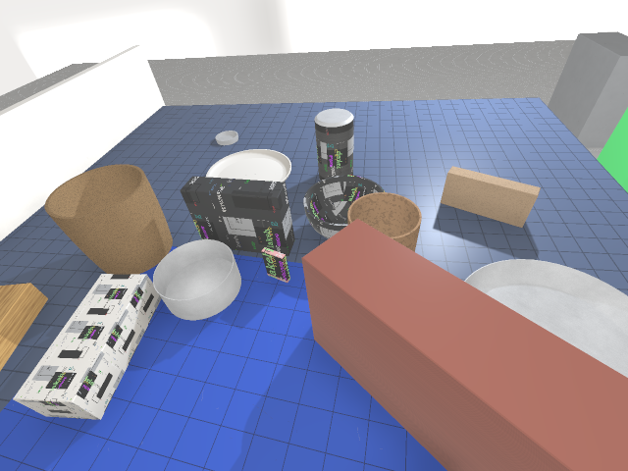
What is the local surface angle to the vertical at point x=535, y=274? 56 deg
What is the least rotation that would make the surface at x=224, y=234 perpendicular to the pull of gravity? 90 deg
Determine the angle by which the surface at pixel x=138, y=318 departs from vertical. 0 deg
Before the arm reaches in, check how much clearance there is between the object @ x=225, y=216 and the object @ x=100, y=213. 46 millimeters
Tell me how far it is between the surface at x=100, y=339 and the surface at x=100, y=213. 148 millimeters
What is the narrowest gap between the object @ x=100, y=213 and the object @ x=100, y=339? 30 millimeters
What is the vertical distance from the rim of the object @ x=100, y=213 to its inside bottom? 114 millimeters
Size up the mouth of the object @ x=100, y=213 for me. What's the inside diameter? 116 millimeters
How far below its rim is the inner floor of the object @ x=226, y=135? 9 millimeters
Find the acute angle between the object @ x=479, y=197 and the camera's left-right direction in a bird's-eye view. 35 deg
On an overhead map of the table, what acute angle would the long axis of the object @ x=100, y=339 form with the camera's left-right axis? 86 deg
